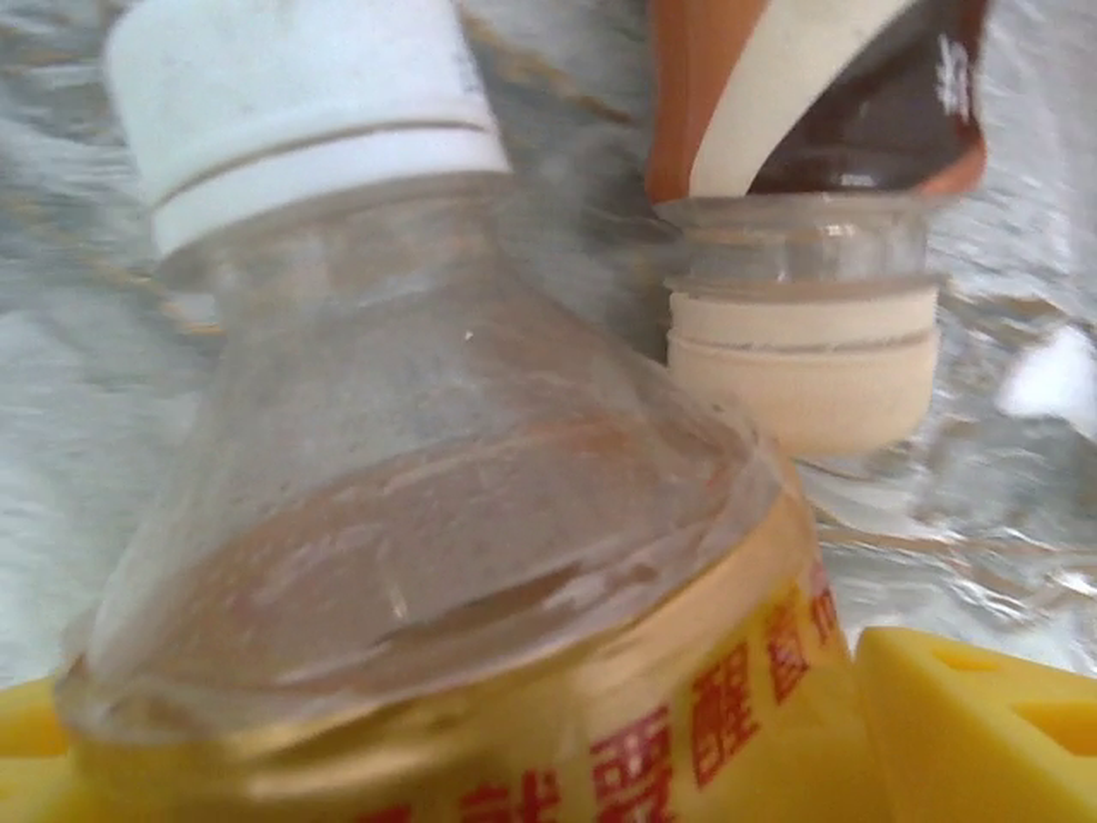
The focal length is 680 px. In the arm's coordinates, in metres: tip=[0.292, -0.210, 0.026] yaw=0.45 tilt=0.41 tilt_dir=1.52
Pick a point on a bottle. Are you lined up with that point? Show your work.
Bottle: pixel (443, 566)
Spot straight below the gripper: (566, 665)
Error right in the picture ≈ -0.016 m
Error up in the picture ≈ 0.021 m
Picture right, in the arm's axes = (cos(yaw), sin(yaw)) = (cos(0.45), sin(0.45)) = (0.900, 0.435)
Picture up, in the arm's axes = (-sin(yaw), cos(yaw)) = (-0.435, 0.900)
Move = error right * picture right + error up * picture up = -0.016 * (0.900, 0.435) + 0.021 * (-0.435, 0.900) = (-0.024, 0.012) m
Goal = tip + move = (0.292, -0.210) + (-0.024, 0.012) = (0.268, -0.198) m
Length of the move = sqrt((-0.024)^2 + 0.012^2) = 0.027 m
Lined up (within 0.02 m)? 0.027 >= 0.02, so no
